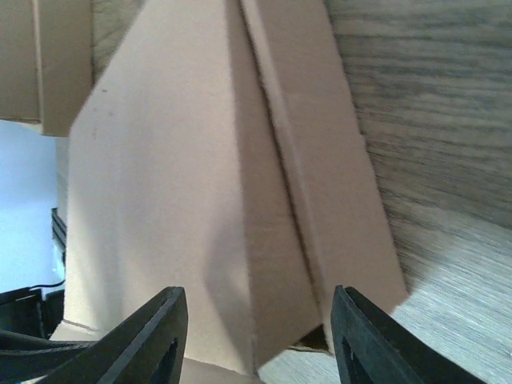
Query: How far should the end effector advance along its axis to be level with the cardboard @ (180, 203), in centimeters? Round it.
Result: 5 centimeters.
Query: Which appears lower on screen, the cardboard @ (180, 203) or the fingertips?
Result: The fingertips.
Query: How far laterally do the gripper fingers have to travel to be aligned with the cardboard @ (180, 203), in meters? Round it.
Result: Left: 0.04 meters.
